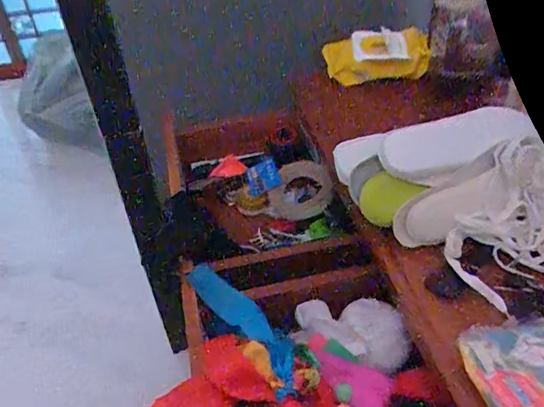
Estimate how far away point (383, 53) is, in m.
0.796
